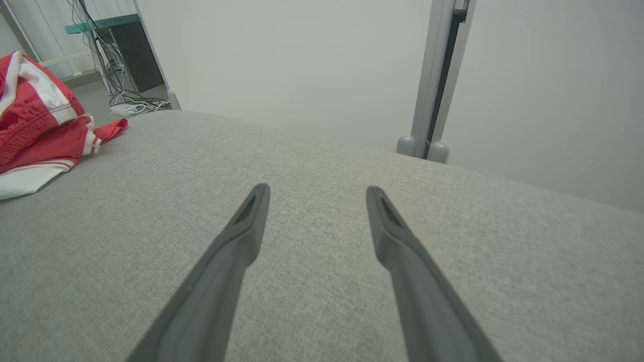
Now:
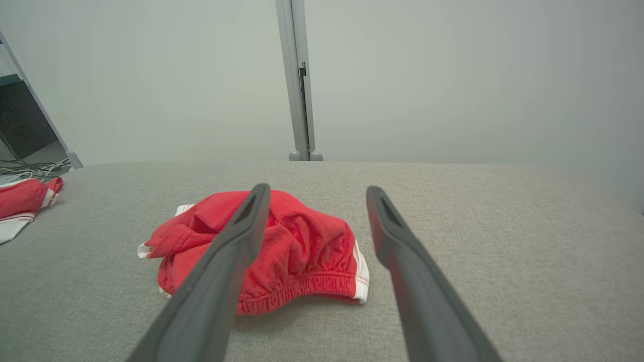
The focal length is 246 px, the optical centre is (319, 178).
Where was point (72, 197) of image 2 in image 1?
[122, 148]
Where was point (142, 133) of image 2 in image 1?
[235, 83]
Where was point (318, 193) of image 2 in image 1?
[506, 271]
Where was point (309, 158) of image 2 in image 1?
[426, 150]
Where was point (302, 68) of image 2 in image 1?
[460, 12]
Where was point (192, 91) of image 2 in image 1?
[295, 38]
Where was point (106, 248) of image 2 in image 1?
[101, 260]
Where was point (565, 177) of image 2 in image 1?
out of view
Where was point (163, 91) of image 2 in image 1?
[262, 35]
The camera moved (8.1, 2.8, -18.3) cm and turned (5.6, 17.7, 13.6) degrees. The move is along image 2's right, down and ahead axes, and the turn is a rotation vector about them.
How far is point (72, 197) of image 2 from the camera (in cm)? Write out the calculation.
Match in image 1: (122, 148)
Lens distortion: too large to triangulate
Estimated depth: about 41.3 cm
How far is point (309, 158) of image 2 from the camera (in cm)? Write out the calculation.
Match in image 1: (426, 150)
Lens distortion: small
Without the rotation = (426, 150) rotated by (-5.6, -17.7, -13.6) degrees = (338, 162)
Shift in x = 338 - 309 = 29 px
Pixels from centre = 338 - 319 = 19 px
Depth = (focal length * move right - pixels from centre * move ahead) / shift = (246 * 8.1 - 19 * (-18.3)) / 29 = (1992.6 - (-347.7)) / 29 = 2340.3 / 29 = 80.7 cm
